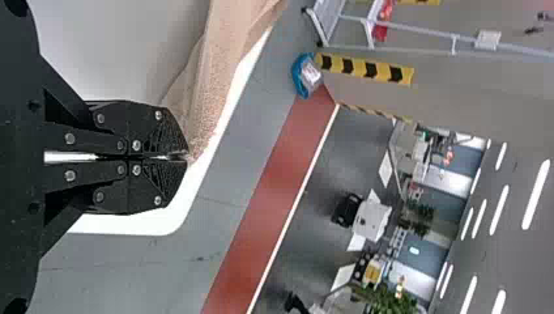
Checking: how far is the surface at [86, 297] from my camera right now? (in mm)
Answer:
1302 mm
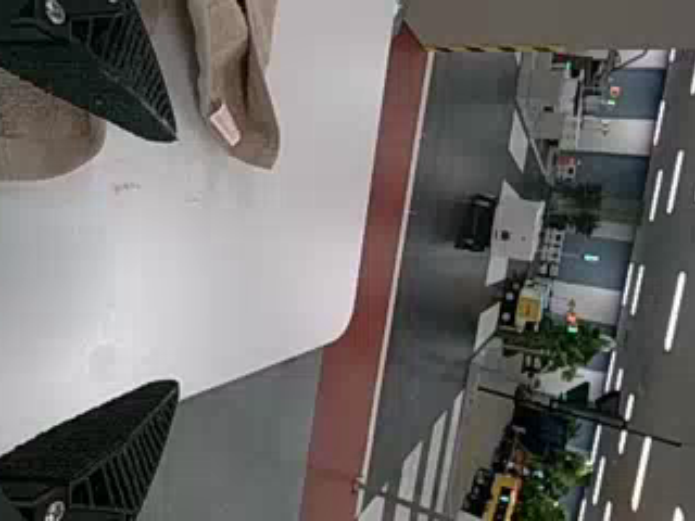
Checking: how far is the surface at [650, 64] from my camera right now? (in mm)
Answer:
11420 mm
